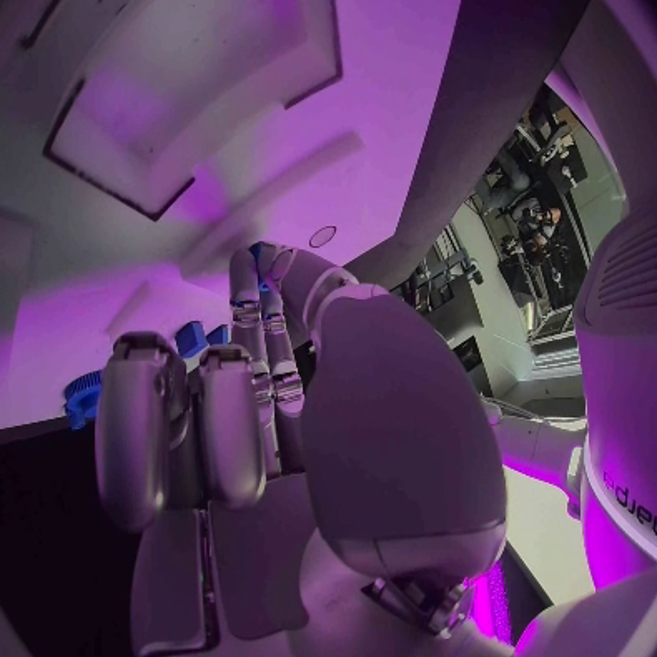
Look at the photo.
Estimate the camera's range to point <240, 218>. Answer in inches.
4.0 inches
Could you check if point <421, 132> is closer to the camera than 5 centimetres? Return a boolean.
false
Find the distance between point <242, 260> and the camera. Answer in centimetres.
11.8 centimetres
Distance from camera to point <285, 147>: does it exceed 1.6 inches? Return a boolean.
true
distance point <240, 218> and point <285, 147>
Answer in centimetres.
3.6 centimetres
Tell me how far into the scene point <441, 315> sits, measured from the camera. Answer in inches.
53.6 inches
